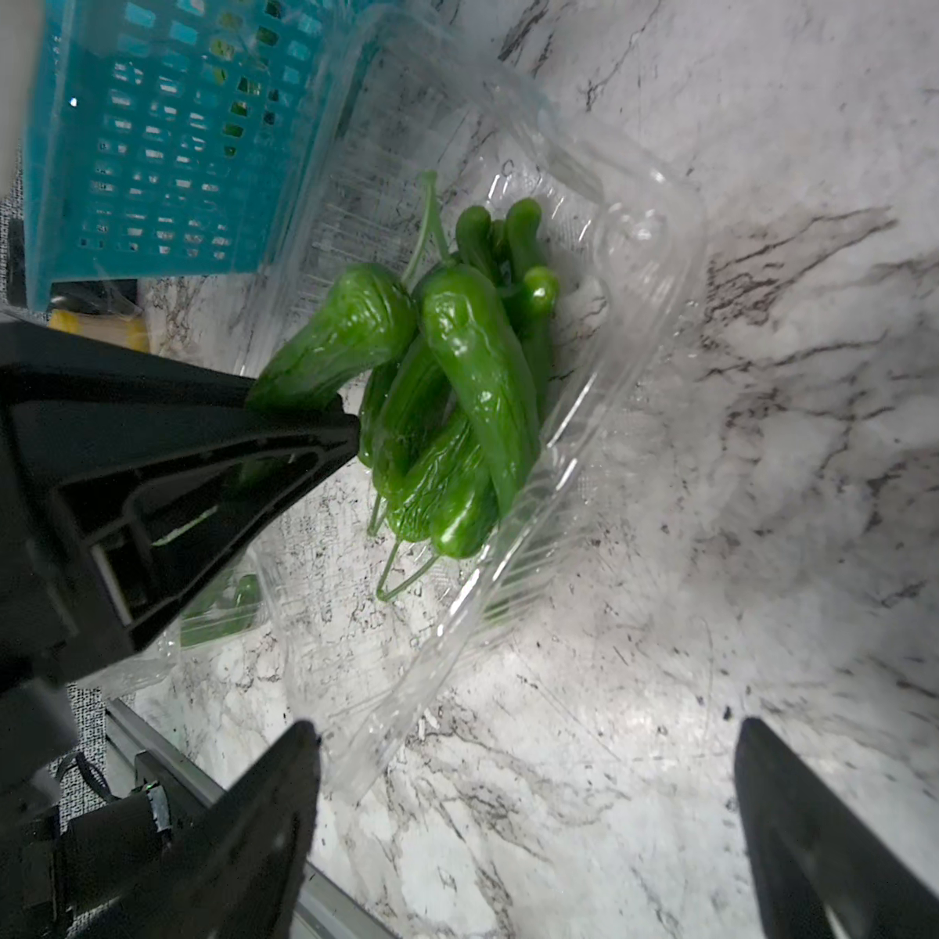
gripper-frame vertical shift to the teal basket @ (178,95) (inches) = 4.5 up
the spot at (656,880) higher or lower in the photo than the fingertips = lower
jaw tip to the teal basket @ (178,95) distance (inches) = 10.2
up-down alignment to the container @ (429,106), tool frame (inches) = 4.3 up
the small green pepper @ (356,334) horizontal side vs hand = left
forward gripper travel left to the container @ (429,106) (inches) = 7.4
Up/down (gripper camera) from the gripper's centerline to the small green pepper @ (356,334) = up
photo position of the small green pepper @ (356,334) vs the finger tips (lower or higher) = higher
